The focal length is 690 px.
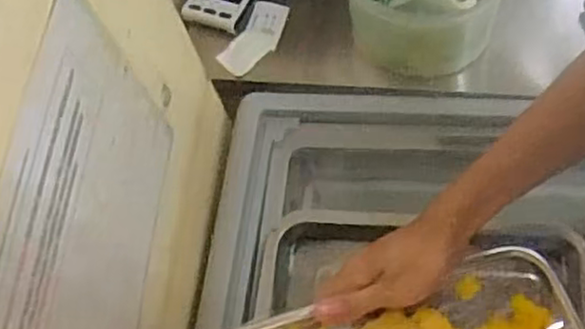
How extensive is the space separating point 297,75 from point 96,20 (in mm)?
340

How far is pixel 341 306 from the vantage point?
1.667ft

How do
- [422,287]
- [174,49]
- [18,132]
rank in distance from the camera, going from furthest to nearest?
1. [174,49]
2. [422,287]
3. [18,132]

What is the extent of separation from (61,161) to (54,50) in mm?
67

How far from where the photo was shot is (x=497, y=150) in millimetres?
479

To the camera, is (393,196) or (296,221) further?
(393,196)

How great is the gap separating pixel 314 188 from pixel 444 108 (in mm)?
168

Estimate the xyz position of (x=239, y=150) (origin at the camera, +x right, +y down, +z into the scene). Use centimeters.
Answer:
(-5.4, -1.5, 73.5)

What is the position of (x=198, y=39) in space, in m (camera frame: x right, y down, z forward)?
(-0.107, -0.145, 0.815)

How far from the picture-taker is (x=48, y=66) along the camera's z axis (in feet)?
1.41

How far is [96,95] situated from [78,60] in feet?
0.09

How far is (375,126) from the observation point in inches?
28.14

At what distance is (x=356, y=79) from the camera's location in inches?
30.31

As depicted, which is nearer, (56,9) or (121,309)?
(56,9)

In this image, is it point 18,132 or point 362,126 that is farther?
point 362,126

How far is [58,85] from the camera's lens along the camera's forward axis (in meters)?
0.43

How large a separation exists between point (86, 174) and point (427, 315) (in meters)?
0.27

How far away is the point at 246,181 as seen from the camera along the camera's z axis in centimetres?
72.8

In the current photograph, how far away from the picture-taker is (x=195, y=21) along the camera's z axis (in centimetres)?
81.2

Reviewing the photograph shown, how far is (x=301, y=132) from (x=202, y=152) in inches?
4.50

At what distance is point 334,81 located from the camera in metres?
0.78

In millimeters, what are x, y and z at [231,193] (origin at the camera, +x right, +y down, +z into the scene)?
(-61, 30, 730)

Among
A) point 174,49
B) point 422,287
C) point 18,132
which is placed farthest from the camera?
point 174,49
